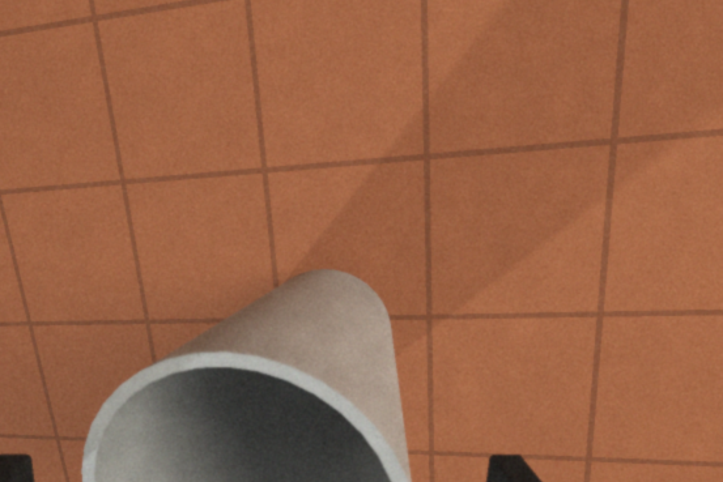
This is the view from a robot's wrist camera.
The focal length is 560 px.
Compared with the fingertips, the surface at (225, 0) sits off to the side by 0.5 inches left.
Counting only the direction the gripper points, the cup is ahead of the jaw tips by 1.8 inches.
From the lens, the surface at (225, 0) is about 7.6 inches away.
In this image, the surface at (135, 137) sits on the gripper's left.
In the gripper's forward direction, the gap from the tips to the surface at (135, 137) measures 4.6 inches.
